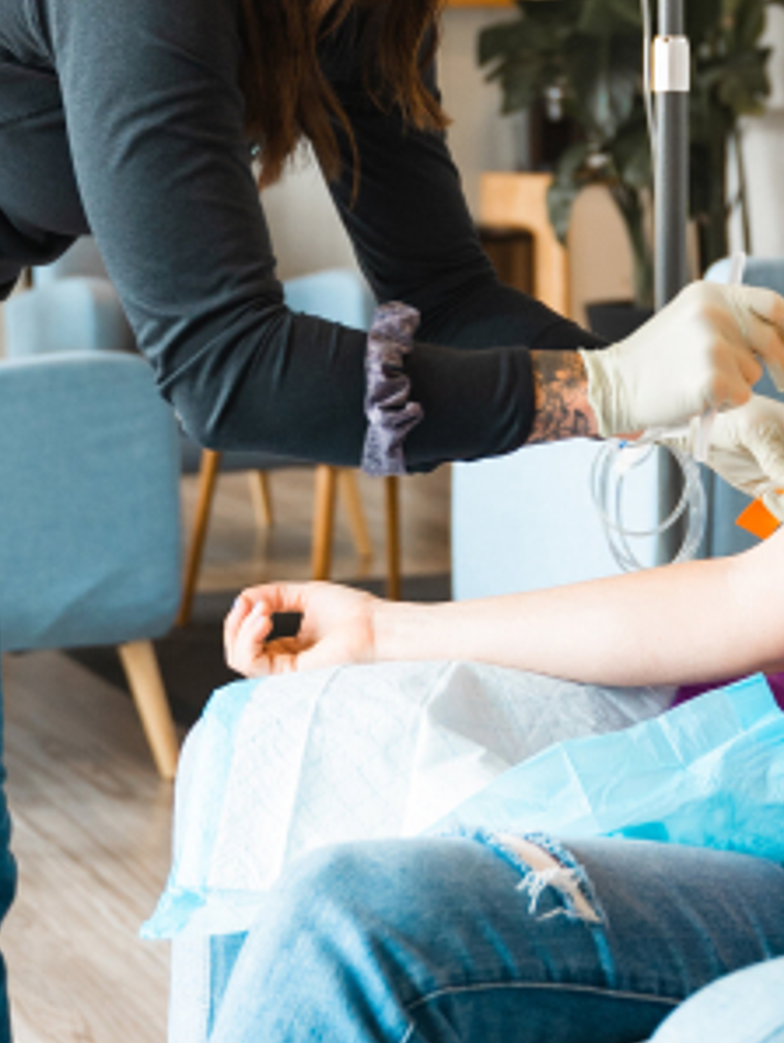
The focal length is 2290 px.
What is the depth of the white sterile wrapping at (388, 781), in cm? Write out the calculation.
Edges: (143, 934), (608, 688)
Real span: about 33.9 cm
Span in the image = sqrt((608 - 143)^2 + (934 - 688)^2) = 526 px
Depth = focal length * real span / span in the image = 2290 * 33.9 / 526 = 147.6 cm
